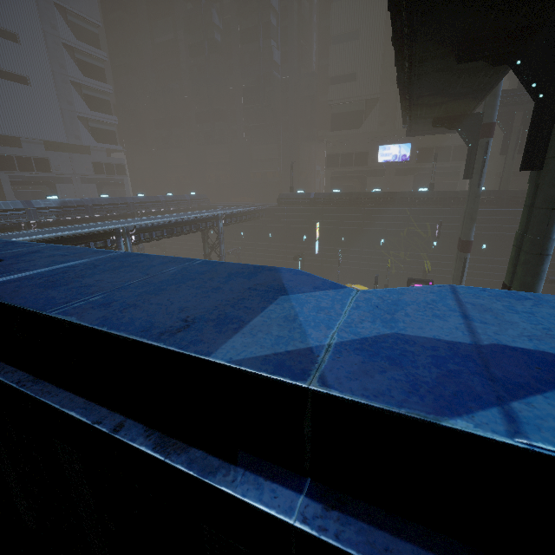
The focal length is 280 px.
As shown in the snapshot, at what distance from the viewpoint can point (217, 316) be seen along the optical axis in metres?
1.30

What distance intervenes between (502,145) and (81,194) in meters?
72.0

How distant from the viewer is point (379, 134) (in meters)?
51.5

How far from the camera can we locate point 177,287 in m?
1.70

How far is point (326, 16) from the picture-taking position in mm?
50094

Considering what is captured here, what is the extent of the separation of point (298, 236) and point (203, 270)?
143 feet

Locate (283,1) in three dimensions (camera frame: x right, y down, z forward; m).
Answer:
(1.01, -49.52, 49.75)

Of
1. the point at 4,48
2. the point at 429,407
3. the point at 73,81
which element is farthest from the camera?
the point at 73,81

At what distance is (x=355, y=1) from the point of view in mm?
45406

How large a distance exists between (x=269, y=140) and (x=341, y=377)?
63181 mm

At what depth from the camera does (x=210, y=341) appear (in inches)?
42.8

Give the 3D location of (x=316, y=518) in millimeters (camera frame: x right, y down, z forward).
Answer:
(113, 704, 812)

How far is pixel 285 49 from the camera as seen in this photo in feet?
170

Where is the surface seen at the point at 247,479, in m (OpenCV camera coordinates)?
(-0.10, 0.67, 0.92)

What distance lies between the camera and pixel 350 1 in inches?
1796

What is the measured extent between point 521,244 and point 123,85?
82.1 m

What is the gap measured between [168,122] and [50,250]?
72285mm

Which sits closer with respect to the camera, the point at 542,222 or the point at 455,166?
the point at 542,222

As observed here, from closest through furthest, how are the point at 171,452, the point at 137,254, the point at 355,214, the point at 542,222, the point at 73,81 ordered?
the point at 171,452
the point at 137,254
the point at 542,222
the point at 355,214
the point at 73,81

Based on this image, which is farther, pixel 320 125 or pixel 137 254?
pixel 320 125

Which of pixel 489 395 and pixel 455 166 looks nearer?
pixel 489 395

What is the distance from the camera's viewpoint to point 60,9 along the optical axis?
51000 mm

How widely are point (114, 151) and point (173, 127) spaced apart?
15900mm
